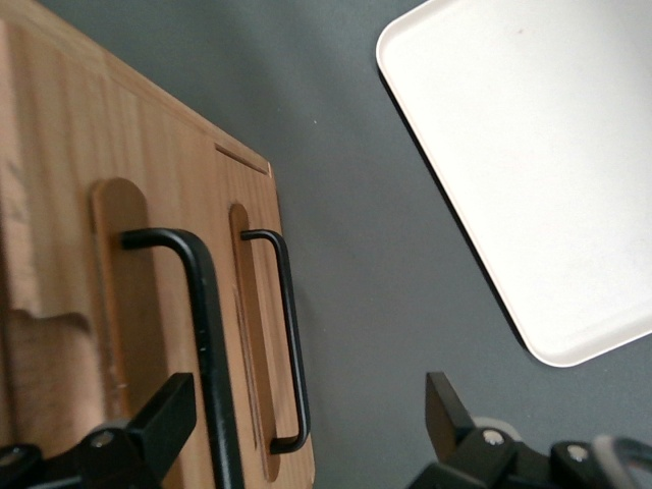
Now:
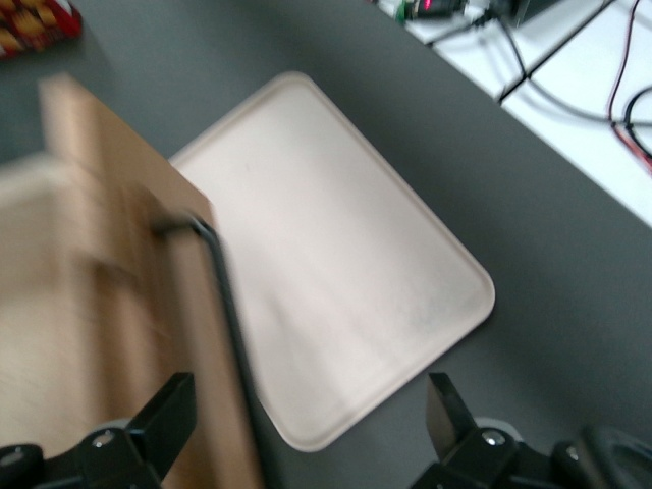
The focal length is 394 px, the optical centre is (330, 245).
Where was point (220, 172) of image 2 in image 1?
[484, 32]
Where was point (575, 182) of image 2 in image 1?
out of view
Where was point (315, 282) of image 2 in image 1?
[588, 193]
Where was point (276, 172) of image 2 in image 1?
[561, 45]
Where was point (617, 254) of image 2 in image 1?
out of view
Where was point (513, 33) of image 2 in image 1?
out of view
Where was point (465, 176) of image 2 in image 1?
out of view
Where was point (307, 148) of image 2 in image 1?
[610, 17]
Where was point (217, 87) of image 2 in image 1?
out of view
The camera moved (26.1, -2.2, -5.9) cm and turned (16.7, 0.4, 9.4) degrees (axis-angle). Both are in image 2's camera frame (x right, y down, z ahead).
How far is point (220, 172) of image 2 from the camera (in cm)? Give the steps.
Same point in image 1: (484, 32)
Lens distortion: small
Without the rotation = (484, 32) rotated by (-16.7, -0.4, -9.4) degrees = (440, 145)
Shift in x = 440 - 220 = 220 px
Pixels from centre = 440 - 330 = 110 px
Depth = (focal length * move right - pixels from centre * move ahead) / shift = (394 * 26.1 - 110 * (-5.9)) / 220 = (10283.4 - (-649)) / 220 = 10932.4 / 220 = 49.7 cm
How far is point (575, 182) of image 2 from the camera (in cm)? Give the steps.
Same point in image 1: out of view, so can't triangulate
Depth ~ 41.9 cm
